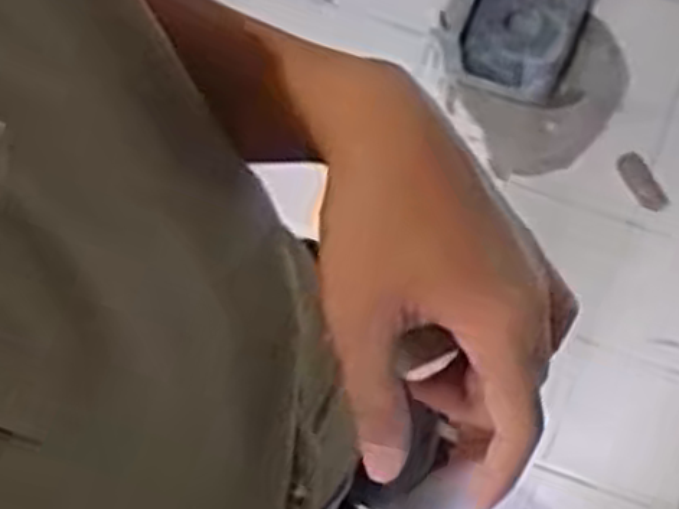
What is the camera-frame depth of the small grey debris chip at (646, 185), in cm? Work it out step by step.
Edges: (623, 154), (659, 211)
Physical size across the view ≈ 10.3 cm
Size in the image = sqrt((659 - 623)^2 + (211 - 154)^2) = 67 px
Focal length ≈ 1030 px
Distance = focal length * physical size / size in the image = 1030 * 10.3 / 67 = 158.3 cm
